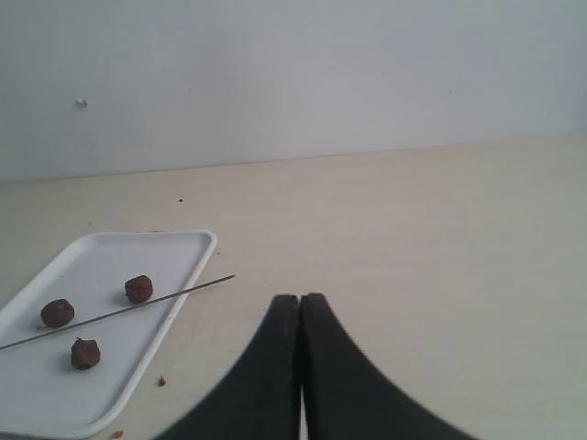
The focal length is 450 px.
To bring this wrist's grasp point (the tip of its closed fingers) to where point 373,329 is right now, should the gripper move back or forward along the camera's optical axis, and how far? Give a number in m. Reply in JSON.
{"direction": "forward", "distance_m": 0.258}

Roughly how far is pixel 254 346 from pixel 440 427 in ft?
0.128

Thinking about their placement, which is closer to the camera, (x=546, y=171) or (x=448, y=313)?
(x=448, y=313)

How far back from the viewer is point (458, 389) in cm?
32.0

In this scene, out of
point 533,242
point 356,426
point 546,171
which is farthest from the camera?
point 546,171

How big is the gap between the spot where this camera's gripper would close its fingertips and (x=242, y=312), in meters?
0.309

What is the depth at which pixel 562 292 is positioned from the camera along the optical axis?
383mm

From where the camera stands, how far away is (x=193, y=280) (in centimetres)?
46.1

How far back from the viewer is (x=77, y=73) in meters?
0.682

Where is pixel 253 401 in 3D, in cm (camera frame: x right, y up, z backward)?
(-0.6, -3.1, -7.1)

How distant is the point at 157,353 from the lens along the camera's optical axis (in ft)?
1.270

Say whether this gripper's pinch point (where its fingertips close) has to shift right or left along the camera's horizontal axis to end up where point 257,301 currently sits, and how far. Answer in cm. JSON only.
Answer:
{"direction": "left", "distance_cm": 3.4}

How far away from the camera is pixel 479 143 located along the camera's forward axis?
666 millimetres

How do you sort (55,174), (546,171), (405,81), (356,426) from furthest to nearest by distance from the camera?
(55,174), (405,81), (546,171), (356,426)

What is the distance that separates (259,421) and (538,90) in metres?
0.670

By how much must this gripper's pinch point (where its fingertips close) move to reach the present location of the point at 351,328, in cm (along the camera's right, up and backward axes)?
(4.9, -7.3, -26.2)

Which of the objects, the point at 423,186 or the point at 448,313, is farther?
the point at 423,186

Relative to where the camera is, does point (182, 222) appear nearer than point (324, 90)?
Yes

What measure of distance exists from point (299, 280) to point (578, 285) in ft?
0.798

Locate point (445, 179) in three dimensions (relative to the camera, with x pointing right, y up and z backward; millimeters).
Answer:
(199, 30, -588)

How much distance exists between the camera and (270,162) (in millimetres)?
713

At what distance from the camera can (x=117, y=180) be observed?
72.6cm

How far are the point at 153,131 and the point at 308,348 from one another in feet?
2.235

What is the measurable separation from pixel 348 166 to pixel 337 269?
0.244 metres

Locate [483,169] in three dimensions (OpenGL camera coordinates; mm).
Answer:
(251, 43, -595)

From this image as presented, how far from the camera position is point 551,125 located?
0.640 meters

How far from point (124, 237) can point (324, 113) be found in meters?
0.327
